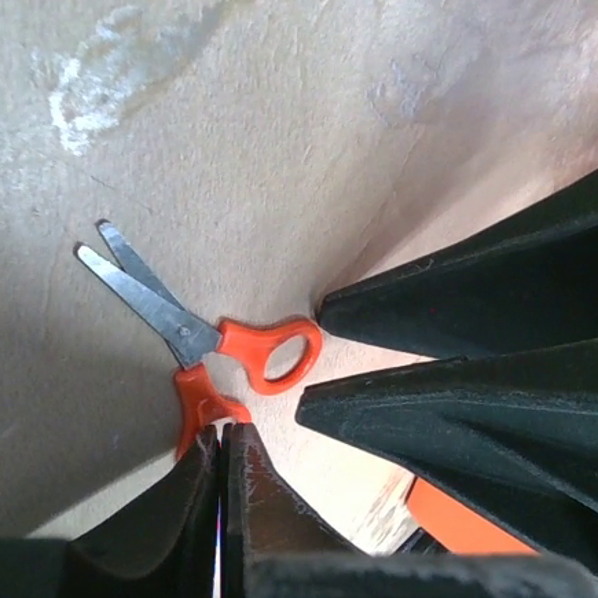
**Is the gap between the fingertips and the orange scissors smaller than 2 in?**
yes

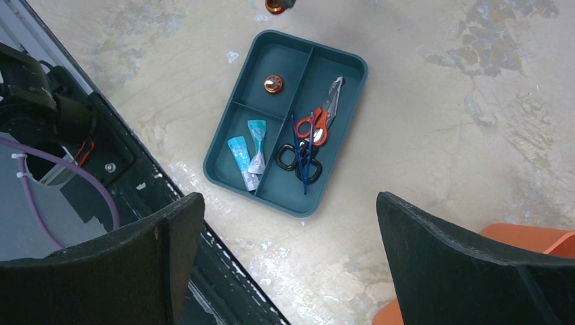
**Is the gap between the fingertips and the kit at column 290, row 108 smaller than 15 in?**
yes

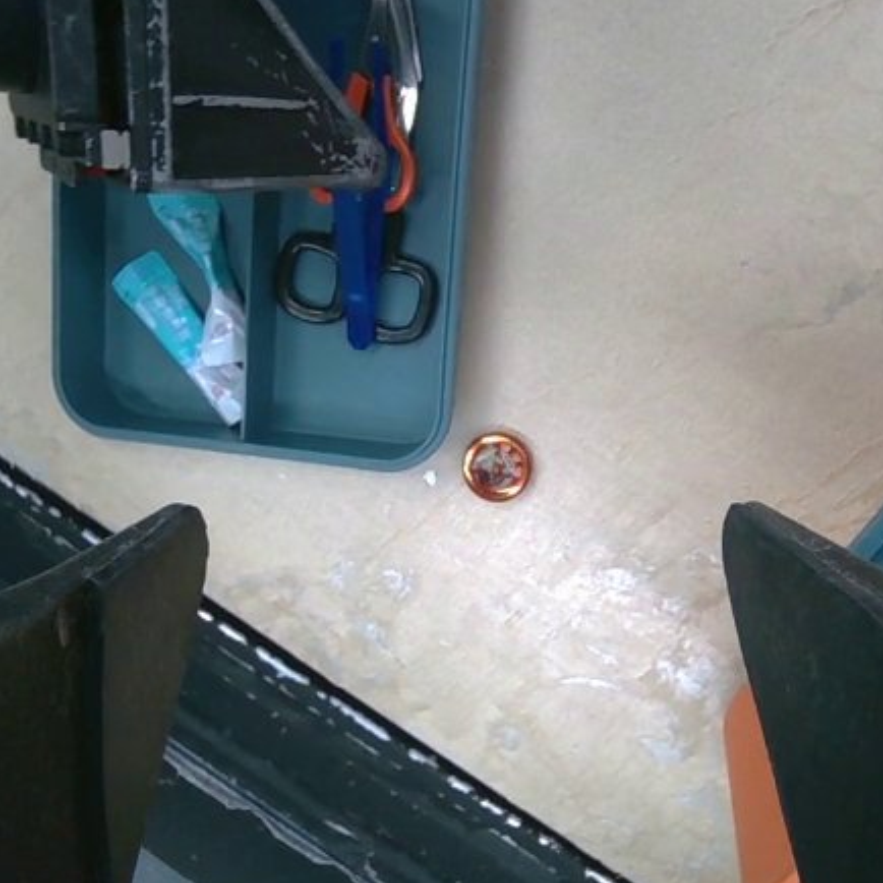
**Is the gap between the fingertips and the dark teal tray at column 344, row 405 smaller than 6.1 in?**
no

